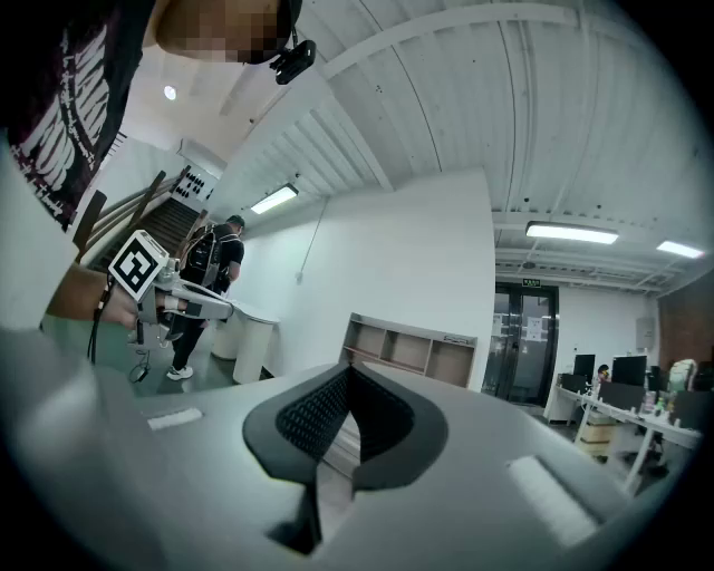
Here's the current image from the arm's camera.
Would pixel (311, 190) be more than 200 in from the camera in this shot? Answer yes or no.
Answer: No.
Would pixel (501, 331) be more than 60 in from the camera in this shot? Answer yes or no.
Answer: Yes.
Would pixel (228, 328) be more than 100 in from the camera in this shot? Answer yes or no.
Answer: No.
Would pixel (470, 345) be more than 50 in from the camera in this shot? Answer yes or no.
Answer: No.
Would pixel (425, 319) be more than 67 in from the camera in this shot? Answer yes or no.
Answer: No.
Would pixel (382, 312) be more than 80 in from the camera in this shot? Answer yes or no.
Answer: No.
